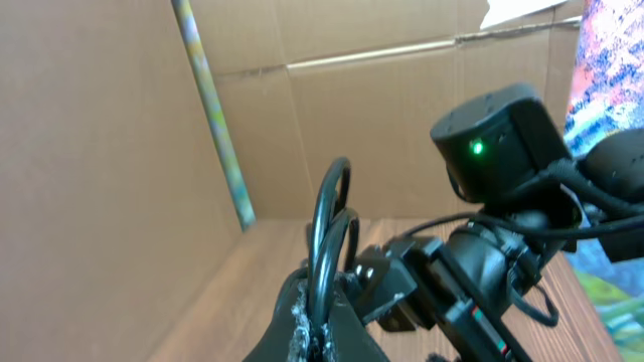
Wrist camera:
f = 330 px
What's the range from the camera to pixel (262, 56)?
78.7 cm
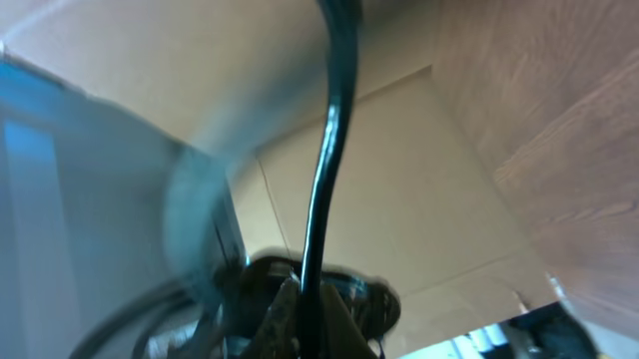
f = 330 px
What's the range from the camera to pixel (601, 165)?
49.6 cm
